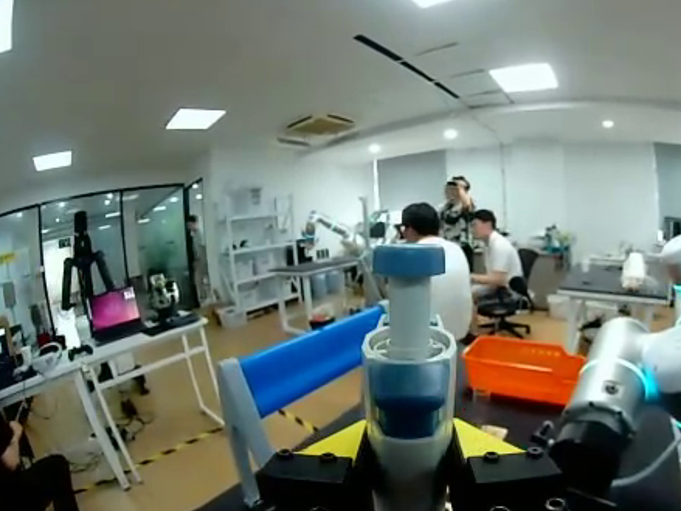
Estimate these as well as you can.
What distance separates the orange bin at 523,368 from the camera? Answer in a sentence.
The depth is 0.6 m.
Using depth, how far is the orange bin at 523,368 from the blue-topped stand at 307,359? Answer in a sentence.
I get 0.5 m.
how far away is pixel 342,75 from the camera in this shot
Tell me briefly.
Maybe 2.8 m.
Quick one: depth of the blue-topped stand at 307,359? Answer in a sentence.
The blue-topped stand at 307,359 sits about 0.4 m away.
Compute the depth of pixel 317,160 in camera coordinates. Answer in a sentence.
That's 5.9 m.
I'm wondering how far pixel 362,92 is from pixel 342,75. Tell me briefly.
Roughly 0.5 m in a straight line.
